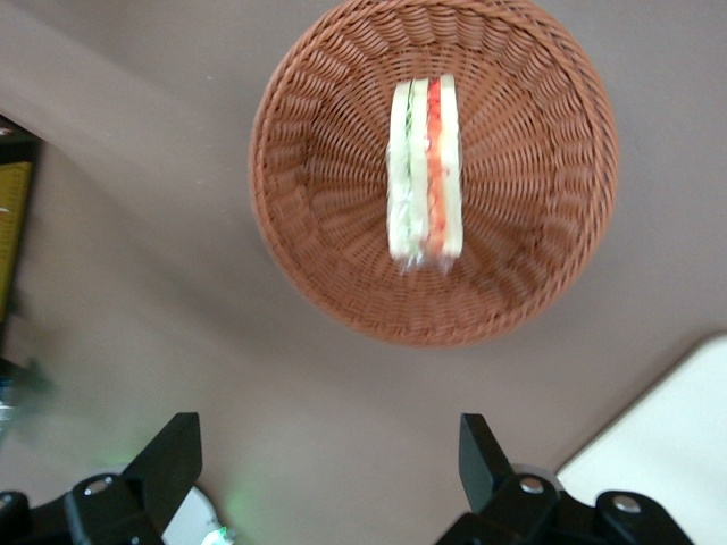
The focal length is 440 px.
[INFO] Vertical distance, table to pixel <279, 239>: 51 millimeters
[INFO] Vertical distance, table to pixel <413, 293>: 18 millimeters
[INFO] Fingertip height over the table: 288 millimeters
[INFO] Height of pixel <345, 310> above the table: 50 millimeters
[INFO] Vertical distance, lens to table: 414 millimeters
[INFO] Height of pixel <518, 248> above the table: 15 millimeters
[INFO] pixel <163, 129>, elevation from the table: 0 millimeters
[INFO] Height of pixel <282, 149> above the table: 35 millimeters
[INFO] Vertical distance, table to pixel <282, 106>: 45 millimeters
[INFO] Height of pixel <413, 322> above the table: 41 millimeters
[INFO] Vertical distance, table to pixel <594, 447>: 0 millimeters
